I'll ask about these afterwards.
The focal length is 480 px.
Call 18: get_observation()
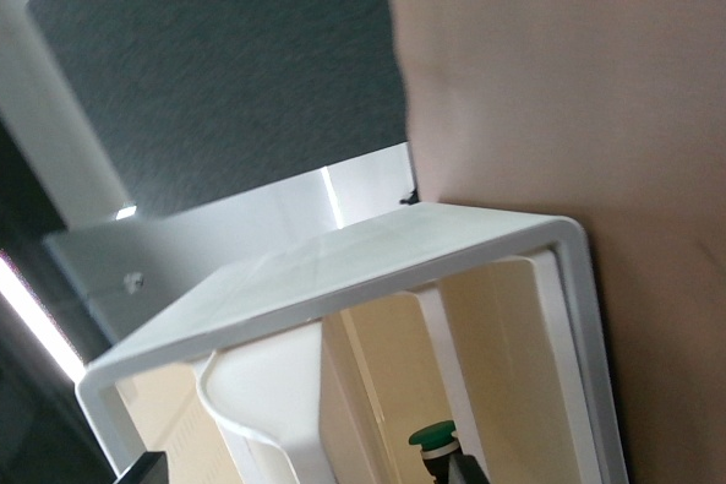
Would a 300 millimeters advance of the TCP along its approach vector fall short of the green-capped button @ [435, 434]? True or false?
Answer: false
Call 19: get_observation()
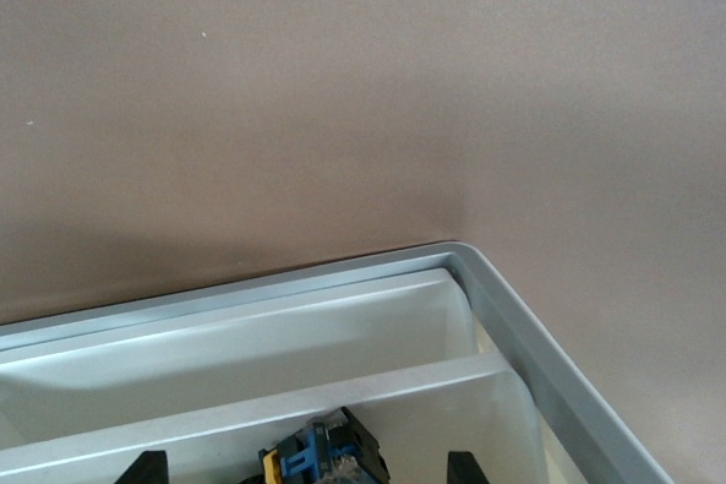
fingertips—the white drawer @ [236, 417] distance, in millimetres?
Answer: approx 41 millimeters
